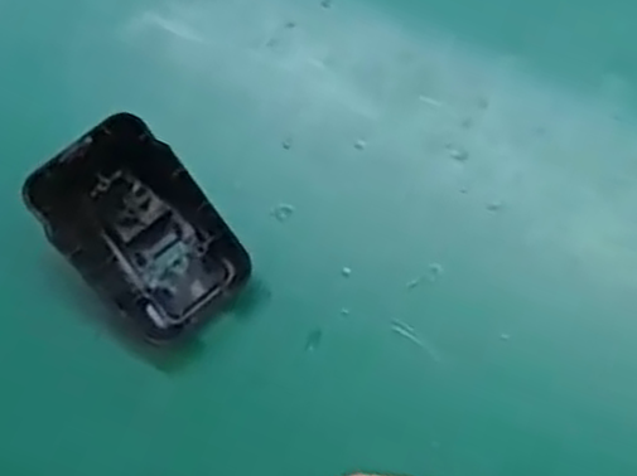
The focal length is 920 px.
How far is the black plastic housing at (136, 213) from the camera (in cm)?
29.7
